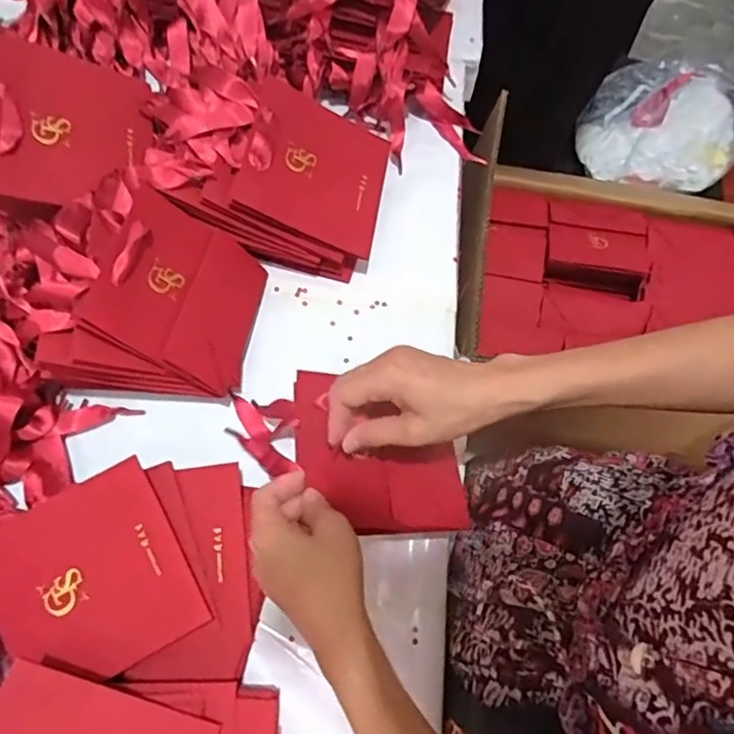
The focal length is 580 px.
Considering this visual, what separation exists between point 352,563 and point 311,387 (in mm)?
177

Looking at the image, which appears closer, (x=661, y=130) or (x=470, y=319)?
(x=470, y=319)

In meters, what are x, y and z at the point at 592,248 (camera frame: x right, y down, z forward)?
(0.321, -0.169, 0.832)

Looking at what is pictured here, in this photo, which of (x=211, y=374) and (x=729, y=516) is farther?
(x=211, y=374)

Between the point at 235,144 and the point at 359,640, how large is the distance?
16.56 inches

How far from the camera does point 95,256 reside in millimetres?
482

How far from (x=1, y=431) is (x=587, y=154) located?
1.00 metres

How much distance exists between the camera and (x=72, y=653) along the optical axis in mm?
425

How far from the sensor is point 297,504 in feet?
1.39

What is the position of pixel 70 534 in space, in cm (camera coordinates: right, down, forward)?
(-22.6, 12.8, 44.6)

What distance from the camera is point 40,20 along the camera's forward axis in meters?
0.62

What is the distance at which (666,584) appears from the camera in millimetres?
266

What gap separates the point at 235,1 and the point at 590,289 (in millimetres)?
591

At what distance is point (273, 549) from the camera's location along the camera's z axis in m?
0.37

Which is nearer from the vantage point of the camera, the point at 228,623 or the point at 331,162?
the point at 228,623

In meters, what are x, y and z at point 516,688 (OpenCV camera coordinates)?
(0.099, 0.213, 0.388)

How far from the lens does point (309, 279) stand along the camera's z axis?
0.58 metres

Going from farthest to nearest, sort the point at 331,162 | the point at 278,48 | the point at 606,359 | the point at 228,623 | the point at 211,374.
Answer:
1. the point at 278,48
2. the point at 331,162
3. the point at 211,374
4. the point at 228,623
5. the point at 606,359

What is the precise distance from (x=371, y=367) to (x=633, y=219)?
2.035 feet

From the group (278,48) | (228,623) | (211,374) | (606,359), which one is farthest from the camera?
(278,48)

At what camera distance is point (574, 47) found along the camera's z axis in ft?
3.24

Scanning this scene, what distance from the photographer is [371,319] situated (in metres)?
0.57

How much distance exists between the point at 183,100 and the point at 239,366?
0.822 feet
